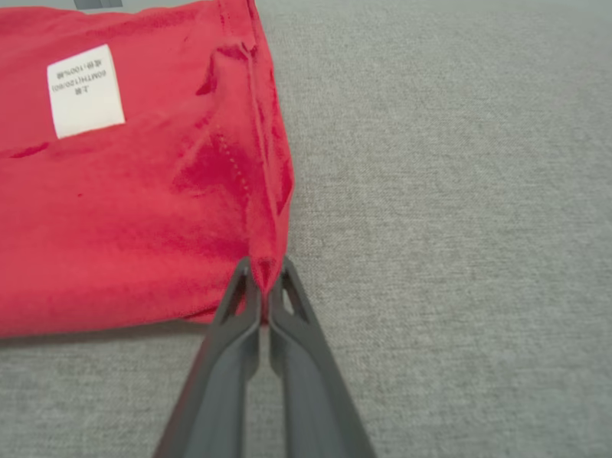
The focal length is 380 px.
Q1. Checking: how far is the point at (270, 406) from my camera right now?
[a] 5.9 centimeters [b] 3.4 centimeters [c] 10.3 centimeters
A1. c

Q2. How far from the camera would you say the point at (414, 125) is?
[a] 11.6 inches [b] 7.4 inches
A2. b

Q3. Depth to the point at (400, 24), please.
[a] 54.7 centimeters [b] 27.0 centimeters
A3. b

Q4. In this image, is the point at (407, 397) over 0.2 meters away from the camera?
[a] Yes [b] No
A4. b

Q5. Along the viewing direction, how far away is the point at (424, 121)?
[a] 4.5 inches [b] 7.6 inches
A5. b

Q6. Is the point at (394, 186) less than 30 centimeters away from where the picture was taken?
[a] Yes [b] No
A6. a

